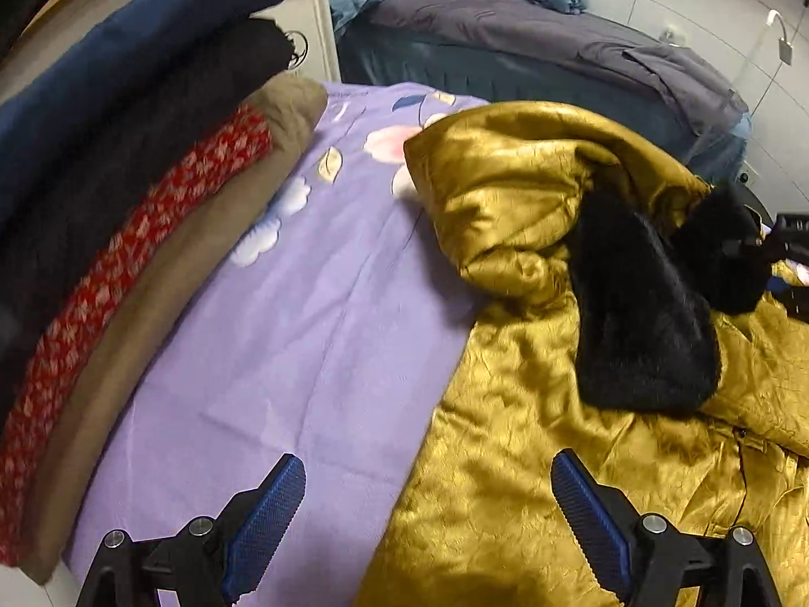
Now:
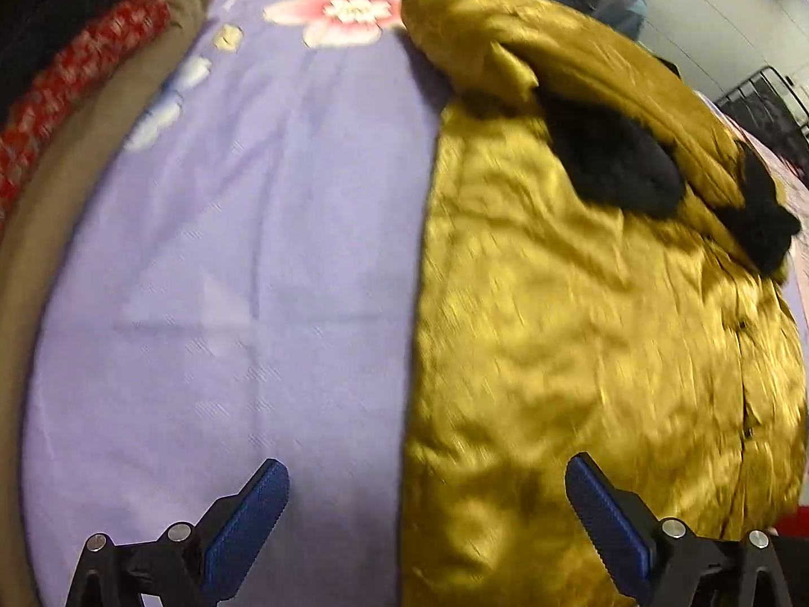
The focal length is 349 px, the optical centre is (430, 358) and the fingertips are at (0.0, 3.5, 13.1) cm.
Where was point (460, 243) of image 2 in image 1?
[443, 445]
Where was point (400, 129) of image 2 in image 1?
[442, 319]
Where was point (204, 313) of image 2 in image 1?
[263, 431]
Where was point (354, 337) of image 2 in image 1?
[360, 489]
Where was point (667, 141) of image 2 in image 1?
[694, 340]
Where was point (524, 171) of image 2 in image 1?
[525, 380]
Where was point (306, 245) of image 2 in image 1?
[346, 405]
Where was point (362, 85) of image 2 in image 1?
[424, 260]
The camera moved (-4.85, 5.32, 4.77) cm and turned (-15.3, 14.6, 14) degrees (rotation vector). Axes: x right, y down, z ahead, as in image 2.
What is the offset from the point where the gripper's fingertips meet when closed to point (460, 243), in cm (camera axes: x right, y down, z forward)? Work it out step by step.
Match in image 1: (443, 445)
Lens distortion: small
Corrected for the turn = (443, 445) rotated by (15.3, -14.6, -14) degrees = (363, 356)
Disparity in y = 356 - 243 = 113 px
Pixels from centre = 356 - 358 = -2 px
Depth = (focal length * move down - pixels from centre * move ahead) / disparity = (349 * 5.32 - (-2) * 4.77) / 113 = (1856.68 - (-9.54)) / 113 = 1866.22 / 113 = 16.5 cm
Right of the camera ~ 1.5 cm
Down from the camera ~ -5.7 cm
Offset = (right, down, depth) - fingertips = (1.5, -5.7, 16.5) - (0.0, 3.5, 13.1) = (1.5, -9.2, 3.4) cm
If I closed now, would that point be between the fingertips? no
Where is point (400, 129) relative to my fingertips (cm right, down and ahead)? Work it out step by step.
Match in image 1: (442, 319)
Lens distortion: too large to triangulate
Depth ~ 19.0 cm
Right of the camera ~ -1.9 cm
Down from the camera ~ -14.8 cm
Offset = (right, down, depth) - fingertips = (-1.9, -14.8, 19.0) - (0.0, 3.5, 13.1) = (-1.9, -18.3, 5.9) cm
If I closed now, would that point be between the fingertips? no
